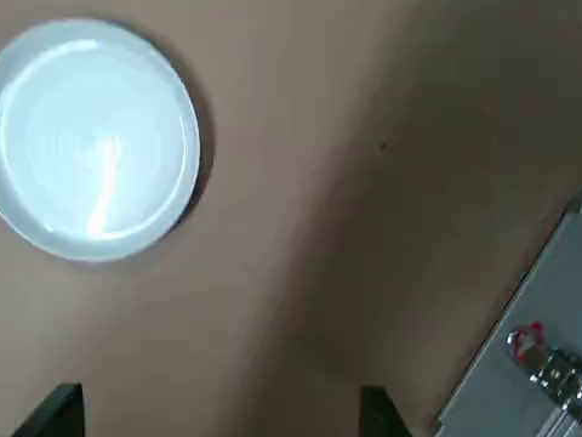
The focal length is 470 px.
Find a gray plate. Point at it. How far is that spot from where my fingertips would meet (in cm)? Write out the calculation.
Where the fingertips would meet: at (224, 392), depth ≈ 15.6 cm
Gray plate: at (84, 140), depth ≈ 38.1 cm
Forward = object depth - fingertip depth = 38.1 - 15.6 = 22.5 cm
Right of the fingertips ≈ -12.6 cm
Down from the fingertips ≈ -13.2 cm
Distance = sqrt(forward^2 + right^2 + down^2) = sqrt(22.5^2 + (-12.6)^2 + (-13.2)^2) = 29.0 cm
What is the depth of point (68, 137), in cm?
38.2
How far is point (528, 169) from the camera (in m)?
0.371
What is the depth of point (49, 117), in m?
0.378
